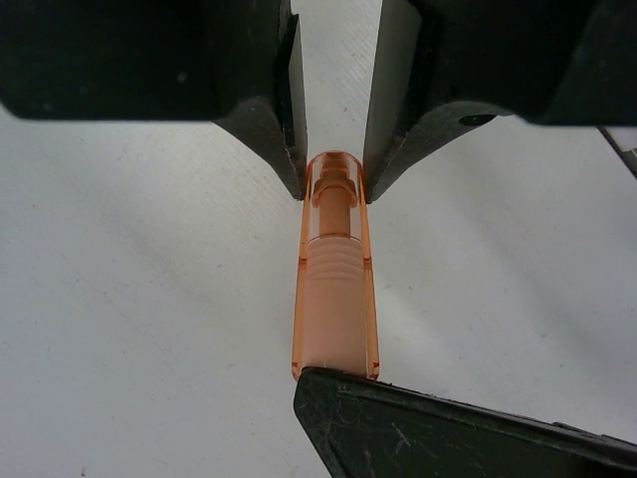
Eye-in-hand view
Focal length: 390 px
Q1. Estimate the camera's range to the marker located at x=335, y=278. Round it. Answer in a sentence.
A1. Relative to the camera, the marker located at x=335, y=278 sits at a depth of 0.13 metres.

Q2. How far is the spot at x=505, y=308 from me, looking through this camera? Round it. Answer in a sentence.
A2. The distance between the lens and the spot at x=505, y=308 is 0.33 metres.

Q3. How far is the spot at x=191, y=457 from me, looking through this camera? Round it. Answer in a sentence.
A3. The camera sees the spot at x=191, y=457 at a depth of 0.35 metres.

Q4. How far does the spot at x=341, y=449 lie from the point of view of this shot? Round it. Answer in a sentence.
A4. The range from the camera to the spot at x=341, y=449 is 0.10 metres.

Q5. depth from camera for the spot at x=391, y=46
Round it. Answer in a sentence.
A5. Seen from the camera, the spot at x=391, y=46 lies at a depth of 0.09 metres.

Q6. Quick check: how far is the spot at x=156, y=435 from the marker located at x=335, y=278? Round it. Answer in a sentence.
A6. The 3D distance between the spot at x=156, y=435 and the marker located at x=335, y=278 comes to 0.32 metres.

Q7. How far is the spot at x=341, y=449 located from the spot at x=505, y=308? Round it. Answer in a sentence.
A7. The segment joining the spot at x=341, y=449 and the spot at x=505, y=308 has a length of 0.27 metres.

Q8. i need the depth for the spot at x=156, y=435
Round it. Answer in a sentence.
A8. Seen from the camera, the spot at x=156, y=435 lies at a depth of 0.35 metres.

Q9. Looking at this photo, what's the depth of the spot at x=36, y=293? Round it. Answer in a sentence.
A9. In camera coordinates, the spot at x=36, y=293 has a depth of 0.32 metres.

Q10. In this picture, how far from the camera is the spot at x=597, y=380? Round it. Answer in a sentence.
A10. The spot at x=597, y=380 sits 0.34 metres from the camera.

